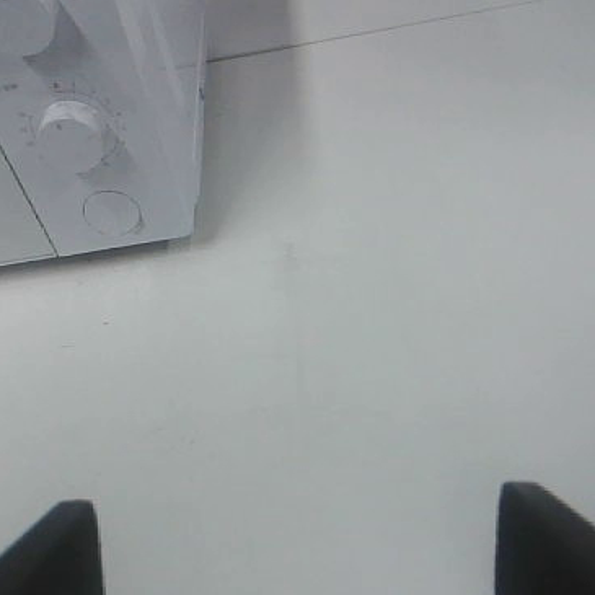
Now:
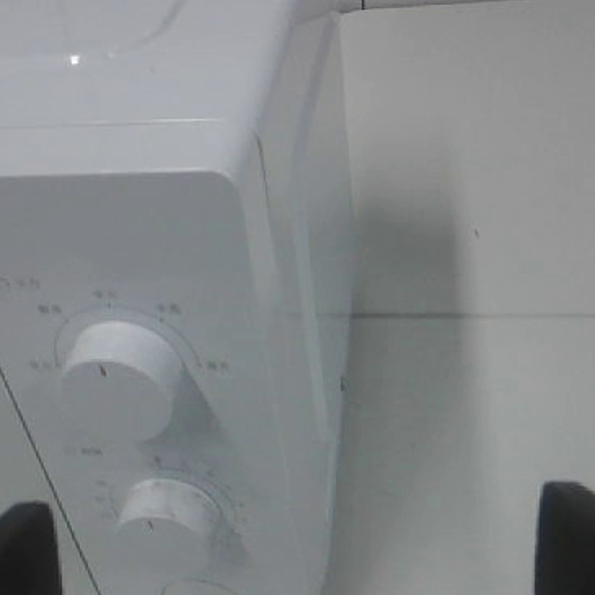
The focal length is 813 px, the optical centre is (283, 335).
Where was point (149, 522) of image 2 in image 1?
[57, 124]
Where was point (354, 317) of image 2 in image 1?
[209, 61]
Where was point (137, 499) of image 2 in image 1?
[47, 115]
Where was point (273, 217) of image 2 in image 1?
out of view
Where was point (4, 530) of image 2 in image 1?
on the gripper
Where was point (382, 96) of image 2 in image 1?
out of view
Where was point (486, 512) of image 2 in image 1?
[312, 158]
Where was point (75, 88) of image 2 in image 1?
out of view
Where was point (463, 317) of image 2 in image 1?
[296, 46]
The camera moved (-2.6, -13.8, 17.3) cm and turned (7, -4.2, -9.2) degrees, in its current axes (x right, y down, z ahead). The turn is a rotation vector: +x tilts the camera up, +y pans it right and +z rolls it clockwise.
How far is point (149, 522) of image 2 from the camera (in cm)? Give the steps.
Same point in image 1: (57, 124)
Lens distortion: small
Without the rotation = (57, 124) rotated by (-7, 4.2, 9.2) degrees = (152, 202)
Shift in y = 202 - 522 = -320 px
Pixels from centre = 202 - 335 = -133 px
Depth = (focal length * move down - pixels from centre * move ahead) / shift = (813 * (-13.8) - (-133) * 17.3) / (-320) = (-11219.4 - (-2300.9)) / (-320) = -8918.5 / (-320) = 27.9 cm
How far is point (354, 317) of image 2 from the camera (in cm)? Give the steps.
Same point in image 1: (209, 61)
Lens distortion: small
Without the rotation = (209, 61) rotated by (-7, 4.2, 9.2) degrees = (305, 165)
Shift in y = 165 - 317 = -152 px
Pixels from centre = 165 - 335 = -170 px
Depth = (focal length * move down - pixels from centre * move ahead) / shift = (813 * (-13.8) - (-170) * 17.3) / (-152) = (-11219.4 - (-2941)) / (-152) = -8278.4 / (-152) = 54.5 cm
